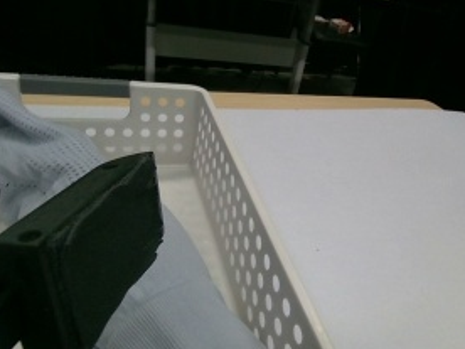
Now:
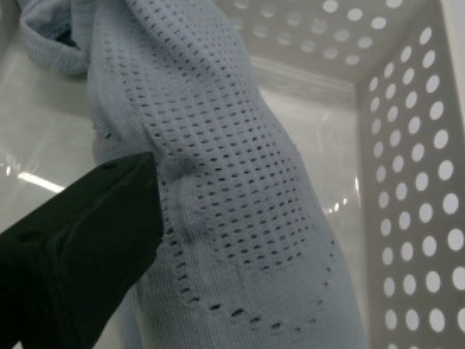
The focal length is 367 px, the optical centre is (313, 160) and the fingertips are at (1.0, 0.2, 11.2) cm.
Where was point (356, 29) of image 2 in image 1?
[168, 126]
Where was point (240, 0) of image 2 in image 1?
[89, 131]
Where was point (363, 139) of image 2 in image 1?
[201, 192]
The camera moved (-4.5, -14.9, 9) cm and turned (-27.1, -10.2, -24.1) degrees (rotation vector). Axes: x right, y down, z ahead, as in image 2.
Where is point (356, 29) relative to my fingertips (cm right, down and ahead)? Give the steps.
In image 1: (168, 126)
Lens distortion: small
With the camera's turn undone = (168, 126) rotated by (27.1, 10.2, 24.1) degrees = (287, -117)
Disparity in y = -117 − 29 = -146 px
Pixels from centre = -117 − 160 = -277 px
Depth = (focal length × move down − pixels from centre × move ahead) ÷ disparity = (367 × (-14.9) − (-277) × 9) ÷ (-146) = (-5468.3 − (-2493)) ÷ (-146) = -2975.3 ÷ (-146) = 20.4 cm
Right of the camera = (x − centre x) × depth ÷ focal length = (356 − 313) × 20.4 ÷ 367 = 2.4 cm
Down from the camera = (y − centre y) × depth ÷ focal length = (29 − 160) × 20.4 ÷ 367 = -7.3 cm
Offset = (right, down, depth) − fingertips = (2.4, -7.3, 20.4) − (1.0, 0.2, 11.2) = (1.4, -7.5, 9.2) cm
If I closed now, would that point be between the fingertips? no
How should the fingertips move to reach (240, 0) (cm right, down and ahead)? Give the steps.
In image 1: (89, 131)
Lens distortion: small
With the camera's turn undone = (89, 131) rotated by (27.1, 10.2, 24.1) degrees = (205, -144)
Disparity in y = -144 − 0 = -144 px
Pixels from centre = -144 − 160 = -304 px
Depth = (focal length × move down − pixels from centre × move ahead) ÷ disparity = (367 × (-14.9) − (-304) × 9) ÷ (-144) = (-5468.3 − (-2736)) ÷ (-144) = -2732.3 ÷ (-144) = 19.0 cm
Right of the camera = (x − centre x) × depth ÷ focal length = (240 − 313) × 19.0 ÷ 367 = -3.8 cm
Down from the camera = (y − centre y) × depth ÷ focal length = (0 − 160) × 19.0 ÷ 367 = -8.3 cm
Offset = (right, down, depth) − fingertips = (-3.8, -8.3, 19.0) − (1.0, 0.2, 11.2) = (-4.8, -8.5, 7.8) cm
If I closed now, would that point be between the fingertips? no
